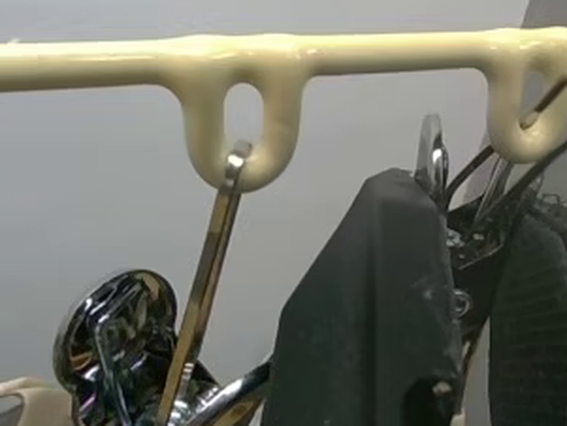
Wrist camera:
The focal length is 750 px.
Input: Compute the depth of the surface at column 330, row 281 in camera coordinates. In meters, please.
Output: 0.075m
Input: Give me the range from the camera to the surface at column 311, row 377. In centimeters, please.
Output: 6.7cm
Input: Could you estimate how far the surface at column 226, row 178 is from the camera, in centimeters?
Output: 9.6cm
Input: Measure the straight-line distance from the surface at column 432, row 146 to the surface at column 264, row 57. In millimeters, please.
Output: 31mm
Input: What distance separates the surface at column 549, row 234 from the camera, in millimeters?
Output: 80mm
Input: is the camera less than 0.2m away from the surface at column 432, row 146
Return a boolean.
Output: true
